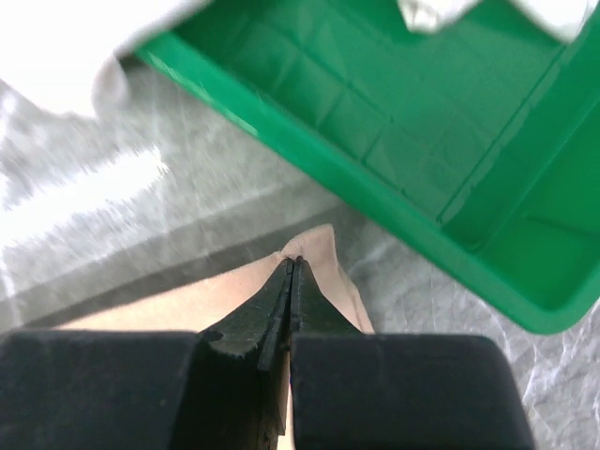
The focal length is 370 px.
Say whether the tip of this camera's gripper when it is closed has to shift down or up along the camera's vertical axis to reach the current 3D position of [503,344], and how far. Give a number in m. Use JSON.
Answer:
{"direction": "down", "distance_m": 0.057}

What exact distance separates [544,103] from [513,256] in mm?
84

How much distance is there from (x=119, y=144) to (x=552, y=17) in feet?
0.69

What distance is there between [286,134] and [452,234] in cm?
12.4

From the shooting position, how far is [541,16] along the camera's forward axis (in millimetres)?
170

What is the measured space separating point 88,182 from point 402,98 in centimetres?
15.9

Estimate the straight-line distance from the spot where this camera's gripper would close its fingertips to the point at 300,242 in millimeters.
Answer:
34

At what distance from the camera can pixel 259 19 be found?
168mm

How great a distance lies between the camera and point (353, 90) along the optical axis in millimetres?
181

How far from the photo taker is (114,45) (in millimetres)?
99

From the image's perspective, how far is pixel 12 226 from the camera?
0.17 meters

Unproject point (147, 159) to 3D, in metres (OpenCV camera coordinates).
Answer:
(-0.077, -0.030, 0.177)

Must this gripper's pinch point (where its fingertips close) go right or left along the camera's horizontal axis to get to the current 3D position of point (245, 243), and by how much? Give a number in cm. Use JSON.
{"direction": "left", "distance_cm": 2.7}

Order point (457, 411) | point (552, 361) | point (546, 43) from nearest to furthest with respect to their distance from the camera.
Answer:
point (457, 411)
point (546, 43)
point (552, 361)

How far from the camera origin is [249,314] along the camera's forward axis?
9.0 cm

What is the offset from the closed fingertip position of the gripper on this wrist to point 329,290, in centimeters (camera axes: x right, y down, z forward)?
(1.7, 1.7, 4.6)

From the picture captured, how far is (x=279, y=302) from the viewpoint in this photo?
99 mm

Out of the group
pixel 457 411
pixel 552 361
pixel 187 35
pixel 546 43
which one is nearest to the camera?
pixel 457 411

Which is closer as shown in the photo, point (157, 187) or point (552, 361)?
point (157, 187)

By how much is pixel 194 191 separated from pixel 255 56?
0.07m

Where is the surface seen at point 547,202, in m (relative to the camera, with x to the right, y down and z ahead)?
(0.124, -0.011, 0.189)

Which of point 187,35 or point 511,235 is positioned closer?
point 187,35

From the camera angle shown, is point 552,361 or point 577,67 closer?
point 577,67

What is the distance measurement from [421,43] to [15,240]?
0.722ft

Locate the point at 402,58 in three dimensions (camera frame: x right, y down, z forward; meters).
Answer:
(0.047, -0.081, 0.180)

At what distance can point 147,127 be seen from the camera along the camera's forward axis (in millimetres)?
173

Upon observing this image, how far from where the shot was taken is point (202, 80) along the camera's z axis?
0.375 ft
